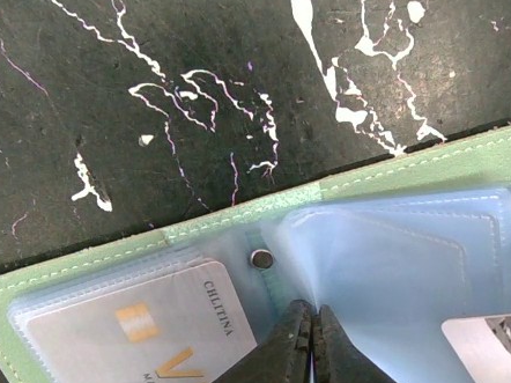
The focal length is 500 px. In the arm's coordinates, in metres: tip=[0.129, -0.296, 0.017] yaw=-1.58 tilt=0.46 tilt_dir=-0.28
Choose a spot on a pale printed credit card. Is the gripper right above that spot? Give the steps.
Pale printed credit card: at (141, 341)
Spot straight below the gripper: (308, 309)
Offset right in the image ~ -0.048 m
Offset up in the image ~ -0.001 m
Image right, in the arm's axes = (cos(yaw), sin(yaw)) = (cos(-1.58), sin(-1.58)) = (-0.009, -1.000)
Image up, in the arm's axes = (-sin(yaw), cos(yaw)) = (1.000, -0.009)
Move = offset right * image right + offset up * image up = -0.048 * (-0.009, -1.000) + (-0.001) * (1.000, -0.009) = (-0.001, 0.048) m
New position = tip + move = (0.129, -0.296) + (-0.001, 0.048) = (0.128, -0.248) m
Length of the move = sqrt((-0.001)**2 + 0.048**2) = 0.048 m
Lined up (within 0.02 m)? 0.048 >= 0.02, so no
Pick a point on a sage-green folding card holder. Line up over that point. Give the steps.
Sage-green folding card holder: at (488, 160)
Spot straight below the gripper: (308, 309)
Offset right in the image ~ 0.049 m
Offset up in the image ~ 0.045 m
Image right, in the arm's axes = (cos(yaw), sin(yaw)) = (cos(-1.58), sin(-1.58)) = (-0.009, -1.000)
Image up, in the arm's axes = (-sin(yaw), cos(yaw)) = (1.000, -0.009)
Move = offset right * image right + offset up * image up = 0.049 * (-0.009, -1.000) + 0.045 * (1.000, -0.009) = (0.045, -0.049) m
New position = tip + move = (0.129, -0.296) + (0.045, -0.049) = (0.174, -0.345) m
Length of the move = sqrt(0.045**2 + (-0.049)**2) = 0.067 m
Lined up before the move (within 0.02 m)? 0.067 >= 0.02, so no
